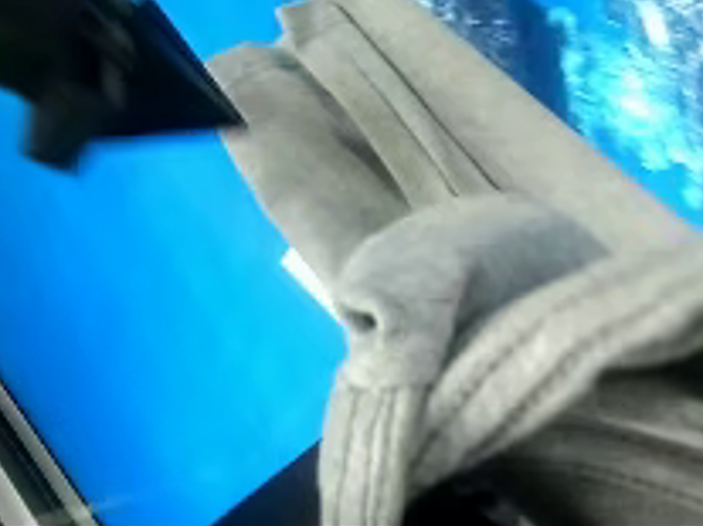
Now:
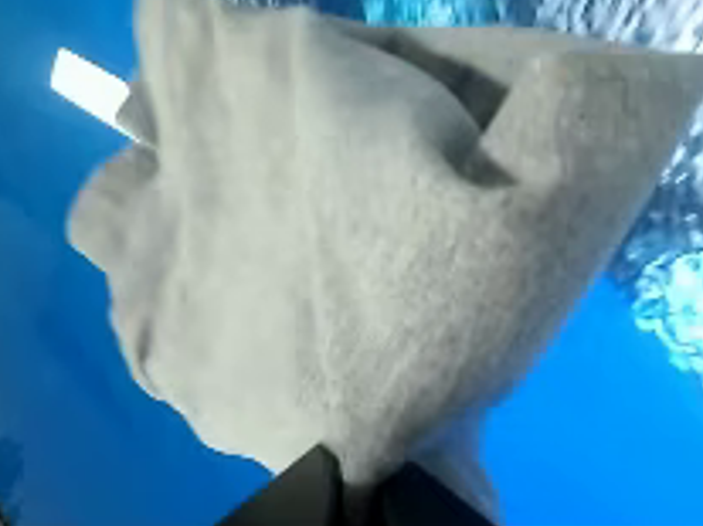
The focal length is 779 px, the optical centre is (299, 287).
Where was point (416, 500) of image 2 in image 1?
on the gripper
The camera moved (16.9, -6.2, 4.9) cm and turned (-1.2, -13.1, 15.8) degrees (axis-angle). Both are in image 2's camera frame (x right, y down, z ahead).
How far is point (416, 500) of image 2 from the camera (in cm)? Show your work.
Same point in image 1: it moves with the camera, so can't triangulate
Depth ≈ 12.6 cm
